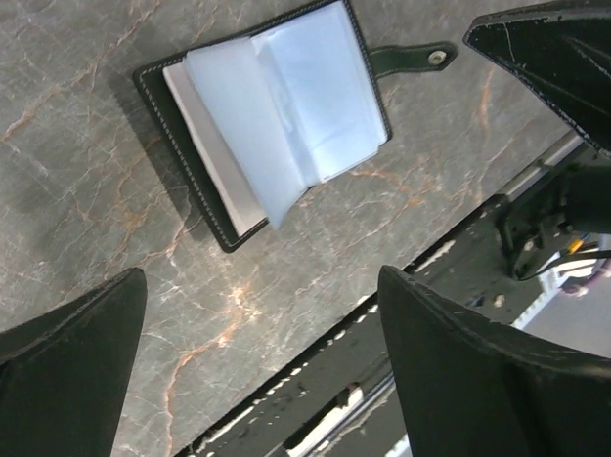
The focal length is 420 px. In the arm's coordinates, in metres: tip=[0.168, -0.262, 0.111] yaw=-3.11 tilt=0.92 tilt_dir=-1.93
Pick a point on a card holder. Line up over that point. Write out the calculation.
Card holder: pixel (392, 59)
Where the gripper would land: (181, 247)
Offset right in the image ≈ 0.146 m
Offset up in the image ≈ 0.122 m
Image right, in the arm's axes = (cos(yaw), sin(yaw)) = (cos(-3.11), sin(-3.11)) = (-1.000, -0.032)
Image up, in the arm's axes = (-sin(yaw), cos(yaw)) = (0.032, -1.000)
Move = offset right * image right + offset up * image up = 0.146 * (-1.000, -0.032) + 0.122 * (0.032, -1.000) = (-0.142, -0.127) m
Goal = tip + move = (0.168, -0.262) + (-0.142, -0.127) = (0.026, -0.389) m
Length of the move = sqrt((-0.142)^2 + (-0.127)^2) = 0.191 m
Lined up to begin with (within 0.02 m)? 0.191 >= 0.02, so no
